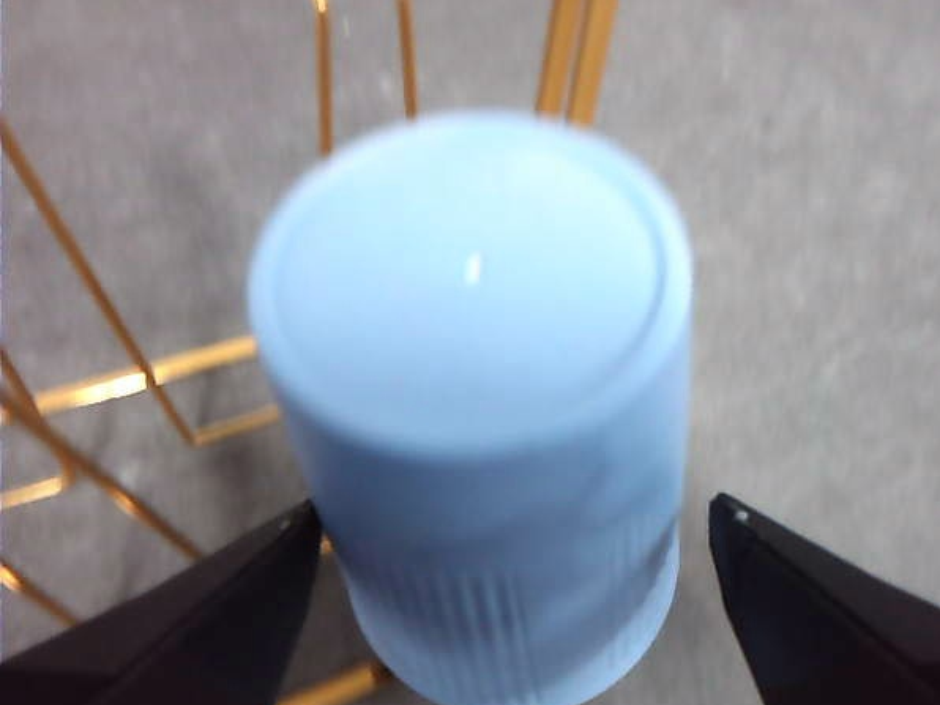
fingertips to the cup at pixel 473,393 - 0.2 in to the left, 1.6 in up, 1.4 in back
